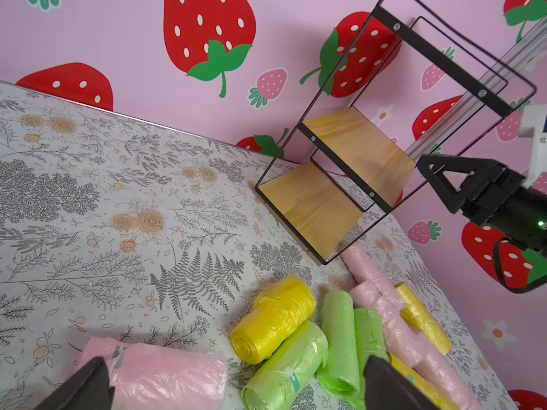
Query: What direction should the gripper shift laterally to get closer to the plain green roll at (282,377)? Return JSON.
Result: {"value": "right"}
Query: Which way do you shift the gripper sideways to narrow the gap between it and the yellow roll at (285,303)? Return JSON.
Result: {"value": "right"}
Query: Which way in the image should the gripper move, vertically, to back off from the plain green roll at (282,377)? Reply with up or down. Return JSON.
Result: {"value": "up"}
Query: If the robot picked up the yellow roll at (285,303), which way would it have to carry it in the image to reach the plain green roll at (282,377), down or up? Return JSON.
Result: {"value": "down"}
